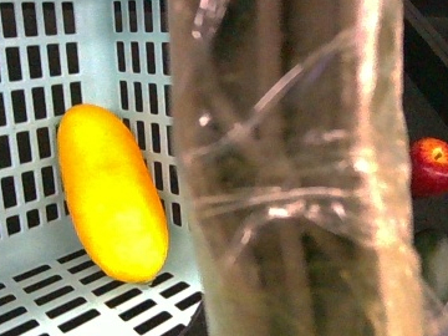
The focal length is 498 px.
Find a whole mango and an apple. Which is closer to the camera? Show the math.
Whole mango: at (114, 191), depth ~ 31.0 cm
Apple: at (436, 164), depth ~ 67.3 cm
Depths: 31.0 < 67.3
Closer to the camera: whole mango
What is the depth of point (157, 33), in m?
0.317
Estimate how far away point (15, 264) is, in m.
0.327
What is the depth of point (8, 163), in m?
0.321
